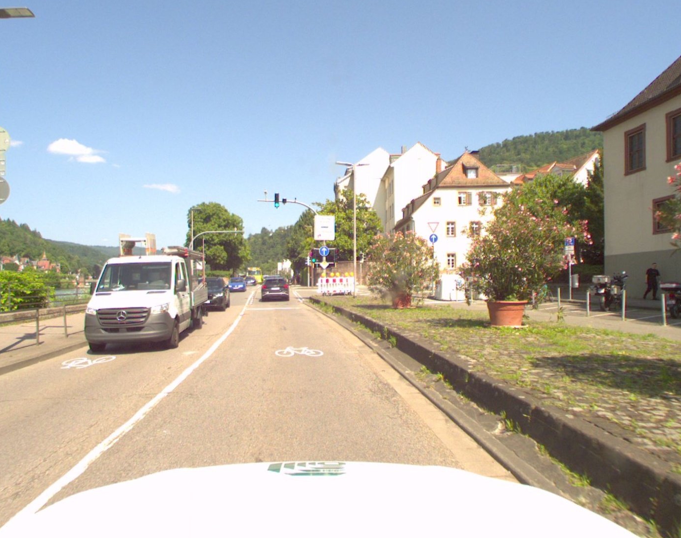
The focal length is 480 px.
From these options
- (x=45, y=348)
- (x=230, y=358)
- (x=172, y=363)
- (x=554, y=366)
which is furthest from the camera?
(x=45, y=348)

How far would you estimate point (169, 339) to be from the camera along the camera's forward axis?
10.9 metres

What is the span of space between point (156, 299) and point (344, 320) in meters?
7.03

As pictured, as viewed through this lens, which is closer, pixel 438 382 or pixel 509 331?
pixel 438 382

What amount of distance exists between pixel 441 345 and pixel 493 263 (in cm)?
361

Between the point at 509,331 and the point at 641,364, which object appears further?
the point at 509,331

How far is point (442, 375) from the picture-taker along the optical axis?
262 inches

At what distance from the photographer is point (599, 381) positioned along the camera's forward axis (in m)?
5.05

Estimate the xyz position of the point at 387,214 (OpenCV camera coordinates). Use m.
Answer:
(6.28, -7.52, 68.55)

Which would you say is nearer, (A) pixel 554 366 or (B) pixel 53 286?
(A) pixel 554 366

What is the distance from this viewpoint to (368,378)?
7.23 meters

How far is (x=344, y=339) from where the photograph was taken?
1160 centimetres

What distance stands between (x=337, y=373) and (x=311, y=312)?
42.0 feet

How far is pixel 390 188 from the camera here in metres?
65.1

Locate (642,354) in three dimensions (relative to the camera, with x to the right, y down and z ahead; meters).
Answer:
(4.13, 1.17, 7.00)

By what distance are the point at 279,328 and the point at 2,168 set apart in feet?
26.3

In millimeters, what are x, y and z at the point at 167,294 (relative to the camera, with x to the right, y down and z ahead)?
(-4077, 582, 10877)

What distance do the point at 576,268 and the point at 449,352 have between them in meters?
26.4

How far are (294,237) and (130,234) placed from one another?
55514 millimetres

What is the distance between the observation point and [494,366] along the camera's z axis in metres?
5.87

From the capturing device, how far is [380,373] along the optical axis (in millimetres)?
7491

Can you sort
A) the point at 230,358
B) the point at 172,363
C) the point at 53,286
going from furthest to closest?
the point at 53,286 > the point at 230,358 > the point at 172,363

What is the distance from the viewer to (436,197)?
49555 millimetres
